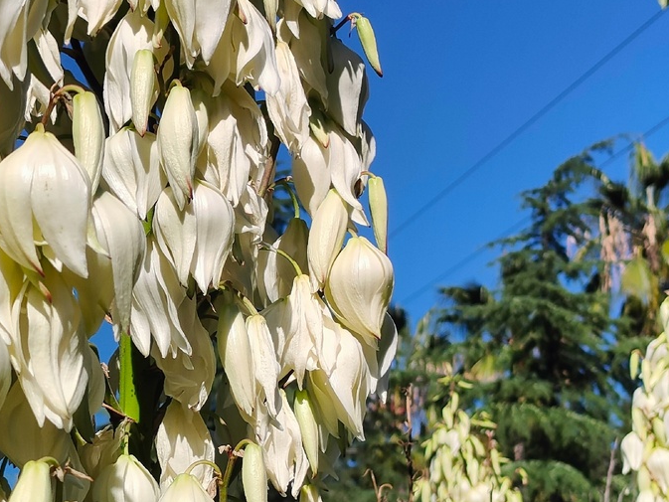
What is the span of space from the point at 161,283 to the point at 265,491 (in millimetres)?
146

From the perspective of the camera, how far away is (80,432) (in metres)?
0.56

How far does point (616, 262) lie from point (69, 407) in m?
11.4

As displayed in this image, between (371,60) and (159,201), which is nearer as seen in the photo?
(159,201)

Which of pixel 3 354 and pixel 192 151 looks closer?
pixel 3 354

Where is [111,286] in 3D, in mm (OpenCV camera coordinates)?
(-115, 18, 509)

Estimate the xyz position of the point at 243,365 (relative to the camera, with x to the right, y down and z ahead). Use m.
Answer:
(-0.06, 0.07, 0.62)

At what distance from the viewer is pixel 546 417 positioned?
1058 cm

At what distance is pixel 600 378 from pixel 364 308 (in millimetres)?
11399

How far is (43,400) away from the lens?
47 cm

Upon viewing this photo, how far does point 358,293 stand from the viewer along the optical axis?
0.66m

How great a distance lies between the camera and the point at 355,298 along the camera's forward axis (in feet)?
2.18

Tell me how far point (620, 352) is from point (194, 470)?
10962 millimetres

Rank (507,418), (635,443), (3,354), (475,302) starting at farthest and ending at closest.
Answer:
(475,302), (507,418), (635,443), (3,354)

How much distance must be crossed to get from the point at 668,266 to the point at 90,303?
1021 centimetres

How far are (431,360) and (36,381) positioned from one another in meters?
10.4

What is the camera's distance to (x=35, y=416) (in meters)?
0.49

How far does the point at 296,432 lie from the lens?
2.19 feet

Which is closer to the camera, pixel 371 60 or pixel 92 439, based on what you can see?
pixel 92 439

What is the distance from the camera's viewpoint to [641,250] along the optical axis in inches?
424

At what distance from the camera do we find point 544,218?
11.9 m

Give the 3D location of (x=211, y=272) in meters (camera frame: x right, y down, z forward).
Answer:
(-0.08, 0.01, 0.61)

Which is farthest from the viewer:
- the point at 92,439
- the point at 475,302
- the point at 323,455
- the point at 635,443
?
the point at 475,302
